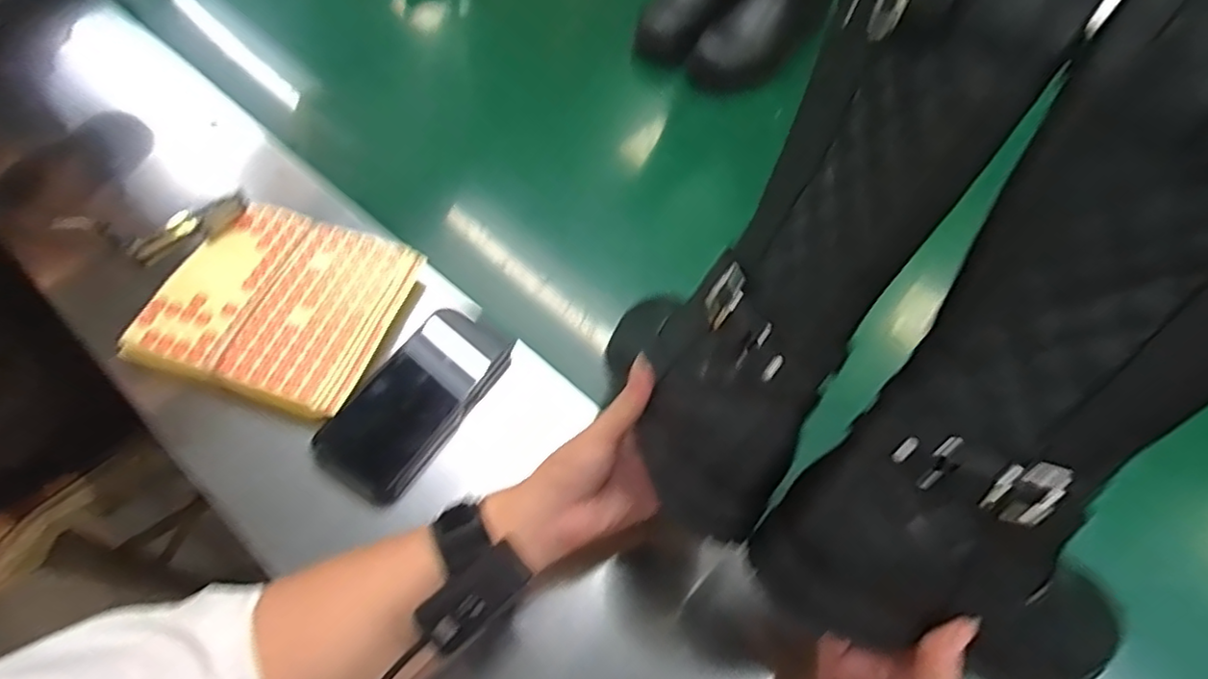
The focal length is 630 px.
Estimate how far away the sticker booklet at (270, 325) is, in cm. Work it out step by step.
Opposite edges: (118, 353), (424, 260)
Physical size: about 26.8 cm
Apparent size = sqrt((424 - 118)^2 + (353 - 260)^2) = 320 px
Distance from the camera = focal length * physical size / apparent size = 630 * 26.8 / 320 = 52.8 cm
